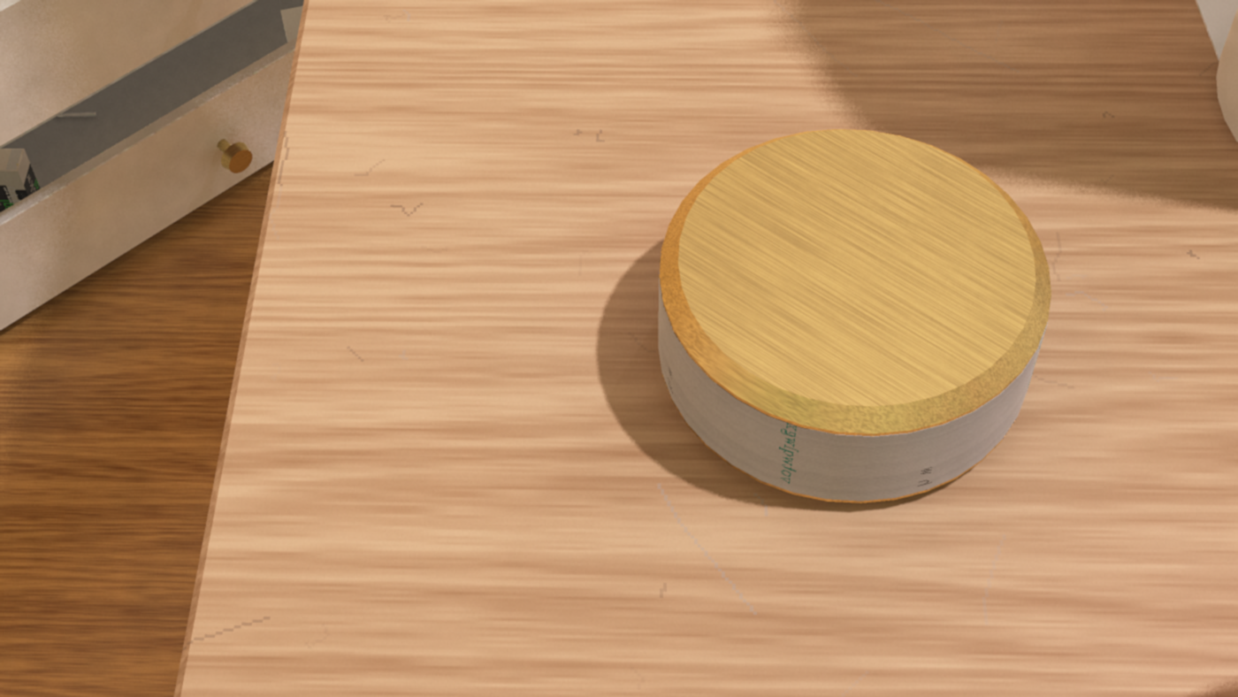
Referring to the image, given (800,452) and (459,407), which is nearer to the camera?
(800,452)

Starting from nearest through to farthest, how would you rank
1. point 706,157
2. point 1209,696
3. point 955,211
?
point 1209,696, point 955,211, point 706,157

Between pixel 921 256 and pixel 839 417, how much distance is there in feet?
0.149

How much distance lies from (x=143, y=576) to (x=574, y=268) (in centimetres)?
101.3

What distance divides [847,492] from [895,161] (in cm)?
7.7

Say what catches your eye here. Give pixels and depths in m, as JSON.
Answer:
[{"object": "can", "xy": [850, 314], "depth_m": 0.376}]

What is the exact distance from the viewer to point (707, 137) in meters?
0.454

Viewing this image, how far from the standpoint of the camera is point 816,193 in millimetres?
396

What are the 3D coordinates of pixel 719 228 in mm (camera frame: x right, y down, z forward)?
(22, -26, 390)

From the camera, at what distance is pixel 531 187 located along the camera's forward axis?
1.459 ft

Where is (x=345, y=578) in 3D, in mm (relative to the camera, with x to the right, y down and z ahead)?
(-58, 49, 379)

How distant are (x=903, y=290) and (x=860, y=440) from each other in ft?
0.119

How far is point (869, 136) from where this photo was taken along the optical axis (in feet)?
1.332

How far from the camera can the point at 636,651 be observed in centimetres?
36.8

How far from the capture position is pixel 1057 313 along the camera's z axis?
0.419 meters

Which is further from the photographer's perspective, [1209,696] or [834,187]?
[834,187]

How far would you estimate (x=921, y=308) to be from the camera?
376 millimetres

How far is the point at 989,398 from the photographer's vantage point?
0.367 m
